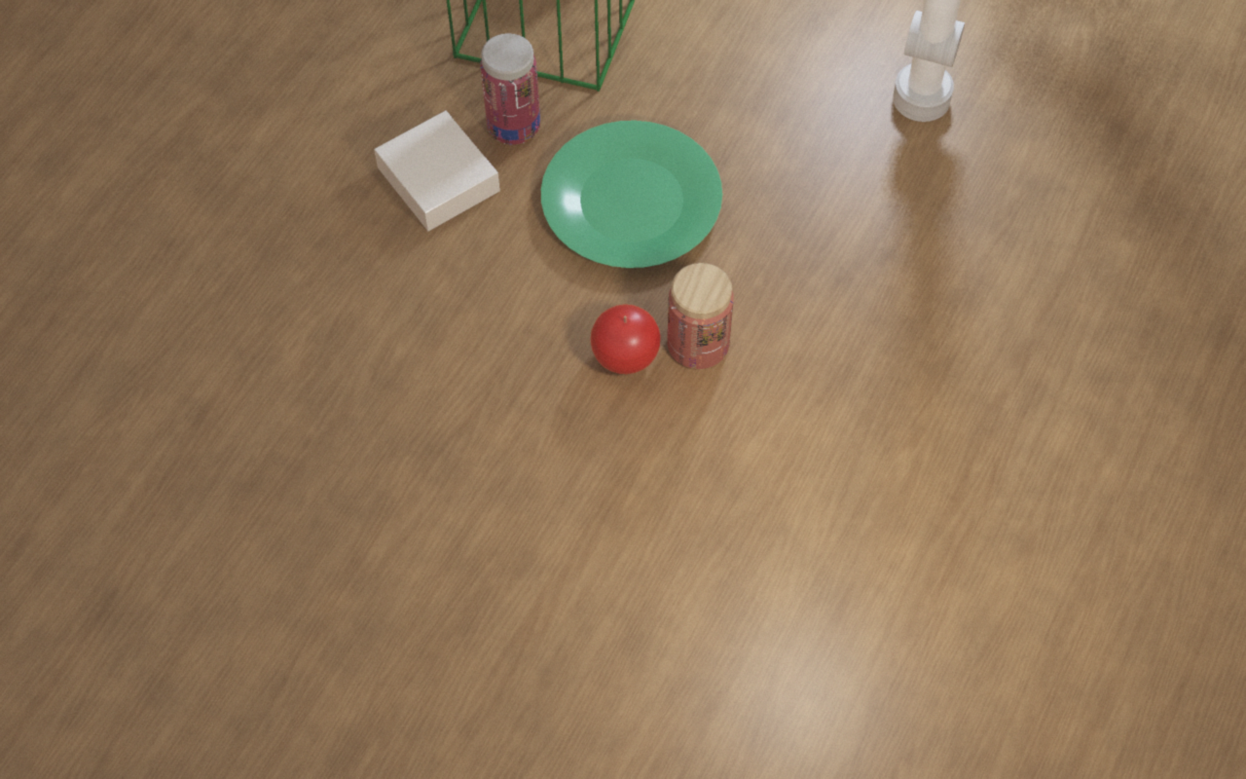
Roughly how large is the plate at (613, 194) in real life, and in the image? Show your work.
Physical size: about 20.7 cm
Opposite edges: (541, 194), (721, 194)
Apparent size = 721 - 541 = 180 px
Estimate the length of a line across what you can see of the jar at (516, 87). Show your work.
Physical size: about 6.3 cm
Opposite edges: (482, 91), (538, 86)
Apparent size = sqrt((538 - 482)^2 + (91 - 86)^2) = 56 px
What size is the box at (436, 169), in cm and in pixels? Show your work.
Physical size: about 10.6 cm
Opposite edges: (397, 192), (476, 148)
Apparent size = sqrt((476 - 397)^2 + (192 - 148)^2) = 90 px
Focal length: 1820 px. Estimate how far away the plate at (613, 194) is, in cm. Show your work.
Depth = focal length * physical size / apparent size = 1820 * 20.7 / 180 = 209.3 cm
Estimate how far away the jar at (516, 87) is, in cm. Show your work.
Depth = focal length * physical size / apparent size = 1820 * 6.3 / 56 = 204.8 cm
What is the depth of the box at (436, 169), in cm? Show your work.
Depth = focal length * physical size / apparent size = 1820 * 10.6 / 90 = 214.4 cm
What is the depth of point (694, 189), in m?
2.106
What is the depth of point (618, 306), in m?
1.964
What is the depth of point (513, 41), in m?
2.058
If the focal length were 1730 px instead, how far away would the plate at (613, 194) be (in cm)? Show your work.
Depth = focal length * physical size / apparent size = 1730 * 20.7 / 180 = 198.9 cm
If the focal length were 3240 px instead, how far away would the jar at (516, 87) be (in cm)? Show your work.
Depth = focal length * physical size / apparent size = 3240 * 6.3 / 56 = 364.5 cm
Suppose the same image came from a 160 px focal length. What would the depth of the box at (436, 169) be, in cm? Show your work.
Depth = focal length * physical size / apparent size = 160 * 10.6 / 90 = 18.8 cm
